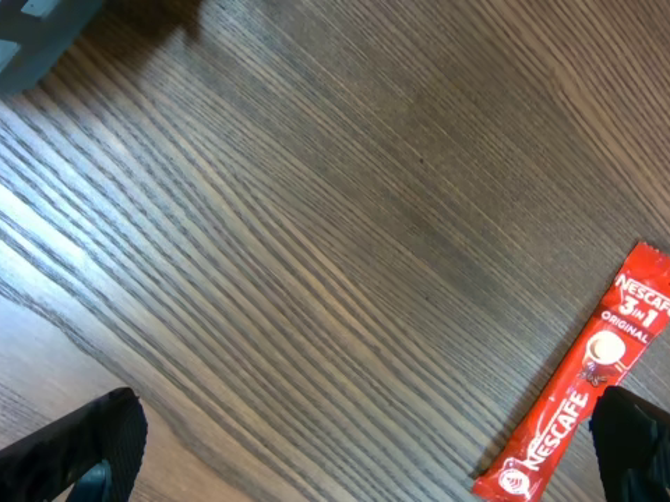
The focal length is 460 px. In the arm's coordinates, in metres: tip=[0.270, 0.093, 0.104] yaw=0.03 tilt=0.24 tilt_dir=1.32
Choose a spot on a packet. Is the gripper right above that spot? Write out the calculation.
Packet: at (656, 283)
Going straight down, the gripper lands at: (352, 267)
Gap right in the picture ≈ 0.146 m
Gap up in the picture ≈ -0.007 m
Picture right, in the arm's axes = (cos(yaw), sin(yaw)) = (cos(0.03), sin(0.03)) = (1.000, 0.030)
Picture up, in the arm's axes = (-sin(yaw), cos(yaw)) = (-0.030, 1.000)
Move = gap right × picture right + gap up × picture up = 0.146 × (1.000, 0.030) + (-0.007) × (-0.030, 1.000) = (0.146, -0.003) m
Target = tip + move = (0.270, 0.093) + (0.146, -0.003) = (0.416, 0.090) m
Distance to move = √(0.146² + (-0.003)²) = 0.146 m
Lined up (within 0.02 m)? 0.146 ≥ 0.02, so no
